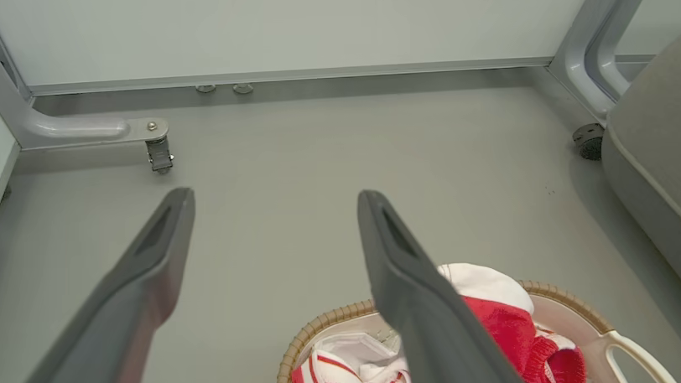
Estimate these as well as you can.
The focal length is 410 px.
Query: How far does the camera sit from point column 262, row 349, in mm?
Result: 474 millimetres
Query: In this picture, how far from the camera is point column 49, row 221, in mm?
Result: 524 millimetres
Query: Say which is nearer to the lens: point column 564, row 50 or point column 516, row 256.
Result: point column 516, row 256
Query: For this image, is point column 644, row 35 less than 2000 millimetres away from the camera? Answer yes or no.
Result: yes
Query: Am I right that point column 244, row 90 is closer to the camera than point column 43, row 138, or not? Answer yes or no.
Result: no
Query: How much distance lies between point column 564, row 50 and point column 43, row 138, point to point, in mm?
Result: 882 millimetres
